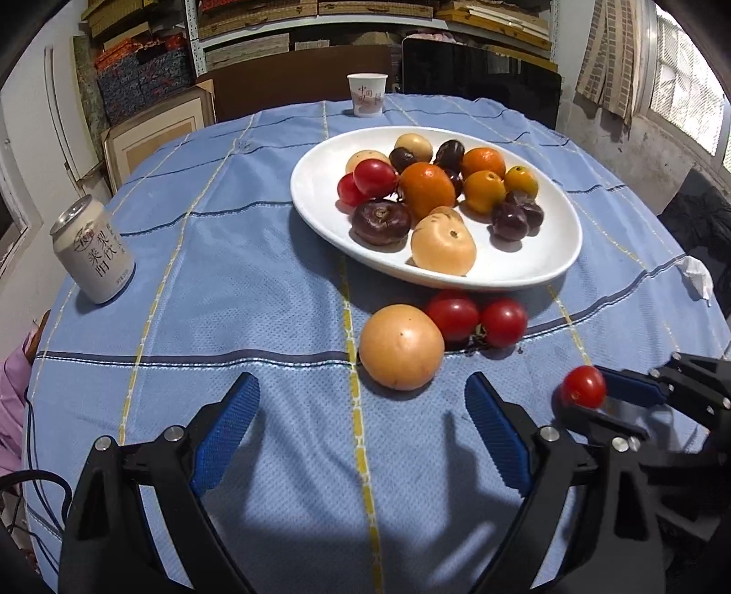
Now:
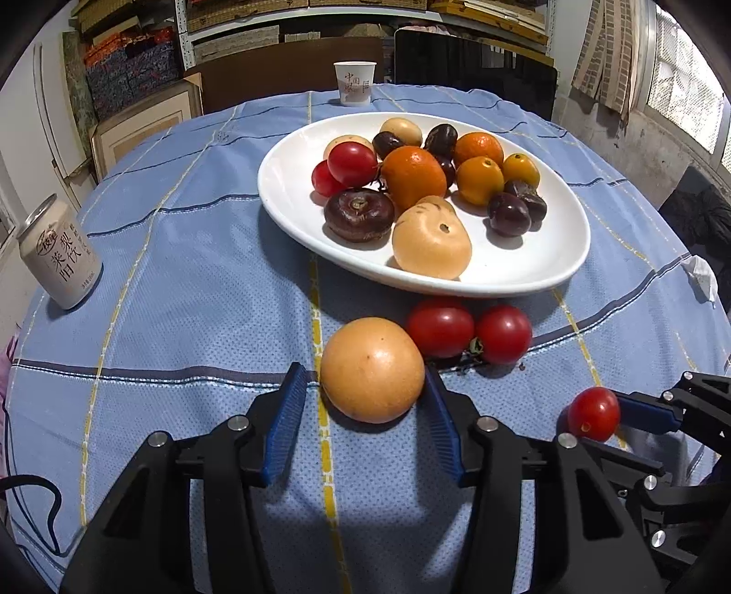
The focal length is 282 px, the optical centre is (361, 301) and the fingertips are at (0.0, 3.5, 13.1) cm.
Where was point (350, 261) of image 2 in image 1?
[376, 260]
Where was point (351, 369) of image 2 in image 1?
[387, 345]
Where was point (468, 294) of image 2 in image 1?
[475, 288]
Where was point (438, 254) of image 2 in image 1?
[449, 255]
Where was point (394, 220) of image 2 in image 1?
[412, 227]
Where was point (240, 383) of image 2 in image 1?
[281, 363]
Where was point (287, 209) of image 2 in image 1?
[318, 215]
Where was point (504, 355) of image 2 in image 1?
[504, 339]
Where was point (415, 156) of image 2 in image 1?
[428, 172]
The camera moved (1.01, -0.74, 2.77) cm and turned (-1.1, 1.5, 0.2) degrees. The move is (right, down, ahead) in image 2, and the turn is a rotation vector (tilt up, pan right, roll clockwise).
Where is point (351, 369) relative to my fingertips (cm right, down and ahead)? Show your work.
In image 1: (387, 345)
Lens distortion: small
With the camera's turn undone = (387, 345) rotated by (1.1, -1.5, -0.2) degrees = (380, 339)
Shift in y = 339 - 369 = -30 px
Pixels from centre = 339 - 301 = 38 px
Depth = (focal length * move down - pixels from centre * move ahead) / shift = (282 * (-0.74) - 38 * 2.77) / (-30) = (-208.68 - 105.26) / (-30) = -313.94 / (-30) = 10.5 cm
Right of the camera = (x - centre x) * depth / focal length = (351 - 361) * 10.5 / 282 = -0.4 cm
Down from the camera = (y - centre y) * depth / focal length = (369 - 301) * 10.5 / 282 = 2.5 cm
From the fingertips = (right, down, depth) - fingertips = (-0.4, 2.5, 10.5) - (0.0, 3.5, 13.1) = (-0.4, -1.0, -2.6) cm
Is that point where the fingertips would close? maybe
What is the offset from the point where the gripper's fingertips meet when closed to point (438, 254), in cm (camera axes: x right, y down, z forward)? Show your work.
In image 1: (449, 255)
Lens distortion: small
With the camera's turn undone = (449, 255) rotated by (1.1, -1.5, -0.2) degrees = (441, 250)
Shift in y = 250 - 254 = -4 px, too small to triangulate
Depth ~ 12.5 cm
Right of the camera = (x - centre x) * depth / focal length = (438 - 361) * 12.5 / 282 = 3.4 cm
Down from the camera = (y - centre y) * depth / focal length = (254 - 301) * 12.5 / 282 = -2.1 cm
From the fingertips = (right, down, depth) - fingertips = (3.4, -2.1, 12.5) - (0.0, 3.5, 13.1) = (3.4, -5.6, -0.6) cm
Is that point where the fingertips would close? no
